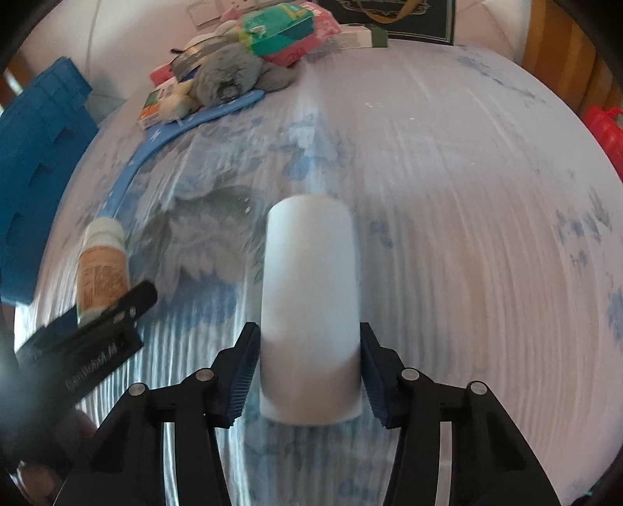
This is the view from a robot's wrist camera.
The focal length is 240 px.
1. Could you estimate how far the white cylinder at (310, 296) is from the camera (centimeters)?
The depth of the white cylinder at (310, 296) is 9.9 cm.
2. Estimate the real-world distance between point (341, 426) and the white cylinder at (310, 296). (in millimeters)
The 3D distance between point (341, 426) and the white cylinder at (310, 296) comes to 73 mm.
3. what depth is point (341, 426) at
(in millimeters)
Point (341, 426) appears at a camera distance of 104 mm.
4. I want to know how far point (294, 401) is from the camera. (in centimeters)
The camera sees point (294, 401) at a depth of 8.8 cm.
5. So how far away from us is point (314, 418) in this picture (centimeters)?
The camera is separated from point (314, 418) by 8.5 cm.
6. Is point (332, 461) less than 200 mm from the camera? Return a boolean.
true
